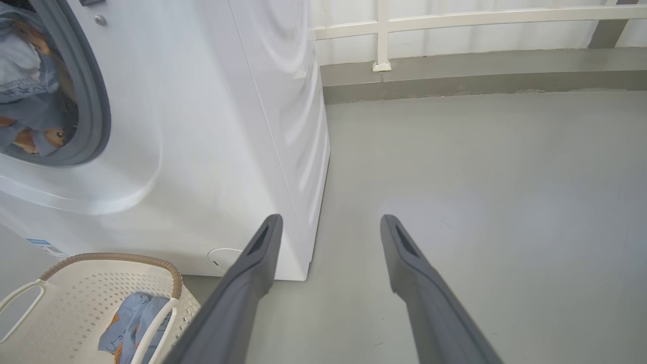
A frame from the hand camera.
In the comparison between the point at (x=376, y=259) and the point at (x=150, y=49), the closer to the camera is the point at (x=150, y=49).
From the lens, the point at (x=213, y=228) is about 348 mm away.
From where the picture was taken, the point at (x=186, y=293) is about 360 mm away.
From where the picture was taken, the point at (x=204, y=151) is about 245 mm away.
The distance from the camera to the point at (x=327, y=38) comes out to 889 mm.
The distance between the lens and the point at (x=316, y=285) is 452 mm.
